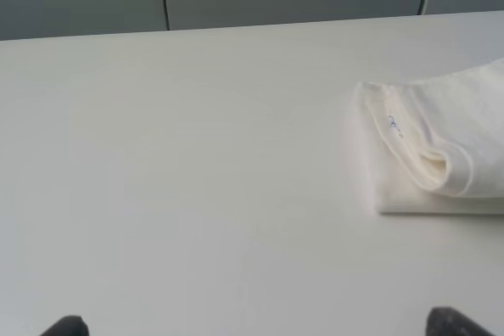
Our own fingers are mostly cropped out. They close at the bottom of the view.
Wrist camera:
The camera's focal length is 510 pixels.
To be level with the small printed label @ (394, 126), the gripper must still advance 40 centimeters.
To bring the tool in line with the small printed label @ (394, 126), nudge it right.
